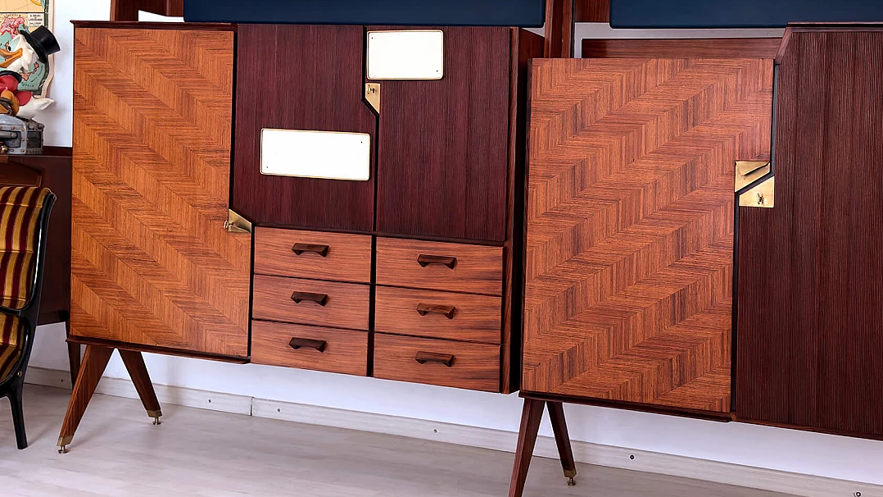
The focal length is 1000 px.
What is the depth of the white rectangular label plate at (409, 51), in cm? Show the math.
Endpoints: (366, 54), (443, 54)
Physical size ≈ 22.5 cm
Apparent size = 443 - 366 = 77 px
Depth = focal length × physical size / apparent size = 1000 × 22.5 / 77 = 292.2 cm
